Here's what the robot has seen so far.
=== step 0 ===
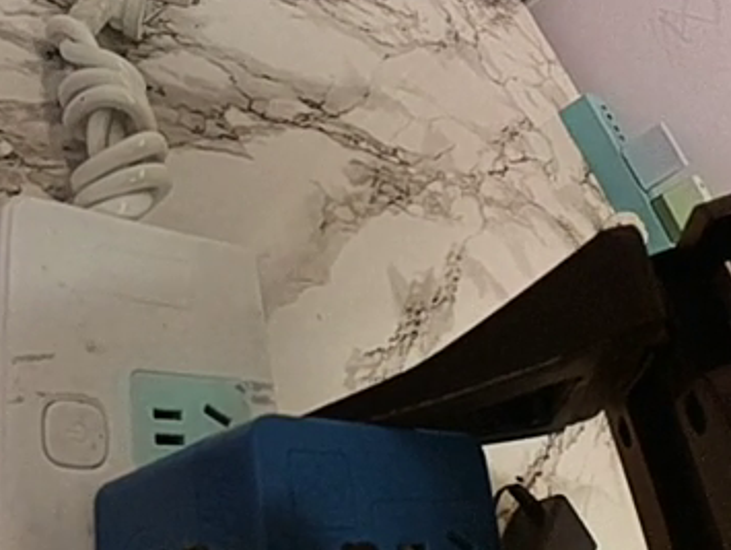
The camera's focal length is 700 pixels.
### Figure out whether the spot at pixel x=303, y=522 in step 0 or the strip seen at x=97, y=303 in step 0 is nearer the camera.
The spot at pixel x=303, y=522 in step 0.

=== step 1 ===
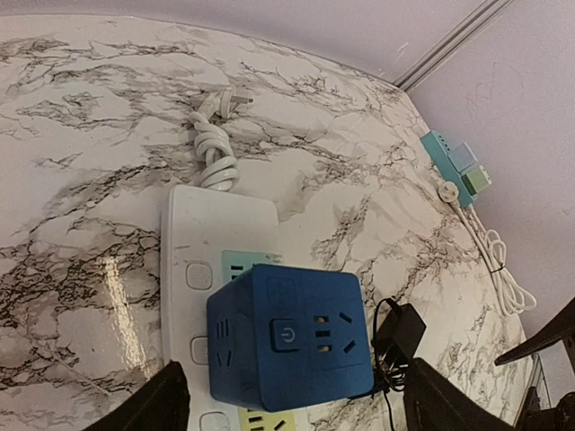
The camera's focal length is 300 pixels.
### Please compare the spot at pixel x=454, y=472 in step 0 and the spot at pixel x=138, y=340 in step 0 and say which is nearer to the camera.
The spot at pixel x=454, y=472 in step 0.

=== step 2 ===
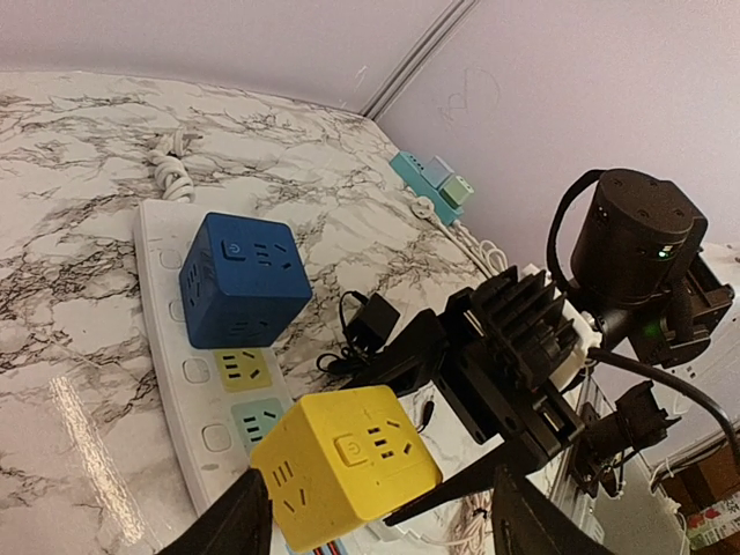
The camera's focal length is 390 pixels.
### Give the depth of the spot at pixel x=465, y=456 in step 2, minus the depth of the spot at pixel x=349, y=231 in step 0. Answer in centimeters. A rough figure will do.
5 cm.

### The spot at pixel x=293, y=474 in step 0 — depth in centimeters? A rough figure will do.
10 cm.

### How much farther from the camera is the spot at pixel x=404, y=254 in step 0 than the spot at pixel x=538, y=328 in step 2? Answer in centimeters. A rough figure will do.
15 cm.

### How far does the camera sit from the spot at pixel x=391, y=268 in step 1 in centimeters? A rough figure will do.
31 cm.

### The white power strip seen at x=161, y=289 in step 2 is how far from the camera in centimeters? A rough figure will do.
22 cm.

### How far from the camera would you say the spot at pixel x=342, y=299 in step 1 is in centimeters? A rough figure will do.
14 cm.

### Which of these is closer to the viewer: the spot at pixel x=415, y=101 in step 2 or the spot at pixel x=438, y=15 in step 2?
The spot at pixel x=438, y=15 in step 2.

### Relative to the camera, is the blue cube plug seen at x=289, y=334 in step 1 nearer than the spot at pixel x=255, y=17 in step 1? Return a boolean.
True

